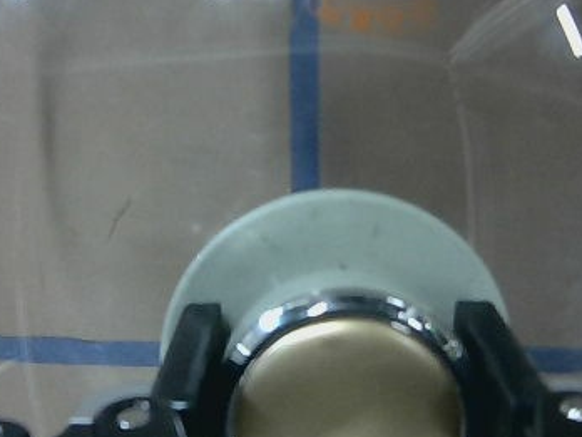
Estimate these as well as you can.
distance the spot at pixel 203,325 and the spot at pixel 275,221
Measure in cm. ~2.5cm
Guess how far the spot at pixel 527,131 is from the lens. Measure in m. ~0.281m
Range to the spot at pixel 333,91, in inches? ~11.2in
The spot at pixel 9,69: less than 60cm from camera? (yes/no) yes
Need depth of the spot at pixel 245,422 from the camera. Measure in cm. ~13.2cm
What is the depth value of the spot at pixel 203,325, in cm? ~14.5cm
